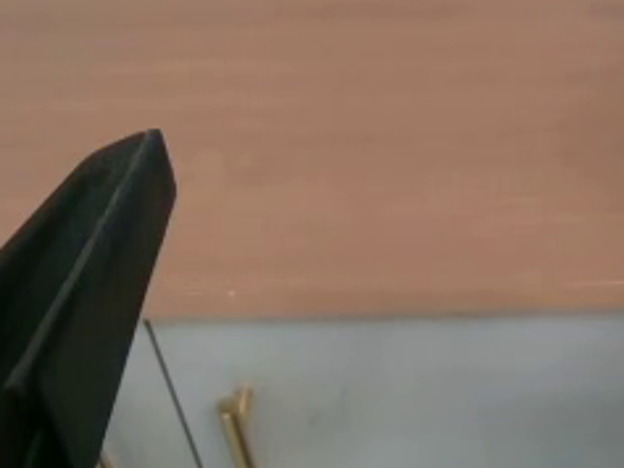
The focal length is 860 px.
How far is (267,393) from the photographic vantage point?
457mm

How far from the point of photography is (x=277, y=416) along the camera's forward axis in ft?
1.554

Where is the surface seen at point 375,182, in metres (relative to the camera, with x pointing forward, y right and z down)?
(0.438, 0.033, -0.026)

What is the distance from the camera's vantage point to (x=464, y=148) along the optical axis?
0.454m

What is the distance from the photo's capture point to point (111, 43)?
22.42 inches

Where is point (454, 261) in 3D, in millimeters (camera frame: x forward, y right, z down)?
(391, 66, 13)

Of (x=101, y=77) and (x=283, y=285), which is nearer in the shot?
(x=283, y=285)

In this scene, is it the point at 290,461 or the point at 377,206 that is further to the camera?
the point at 290,461

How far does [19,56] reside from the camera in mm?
567

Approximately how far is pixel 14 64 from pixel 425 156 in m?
0.274

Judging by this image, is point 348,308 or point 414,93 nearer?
point 348,308

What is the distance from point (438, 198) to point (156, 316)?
145 millimetres

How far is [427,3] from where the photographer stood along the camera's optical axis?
578mm

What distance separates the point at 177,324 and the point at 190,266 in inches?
1.12

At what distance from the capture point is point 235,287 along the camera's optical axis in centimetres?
39.4

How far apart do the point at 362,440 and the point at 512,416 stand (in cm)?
8.5

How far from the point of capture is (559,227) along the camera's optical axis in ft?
1.316

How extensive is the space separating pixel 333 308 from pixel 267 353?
0.198ft

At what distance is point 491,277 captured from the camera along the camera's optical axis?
38.2 cm

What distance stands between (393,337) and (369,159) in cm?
9.7

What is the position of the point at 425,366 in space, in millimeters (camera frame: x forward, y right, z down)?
(433, 58, 67)
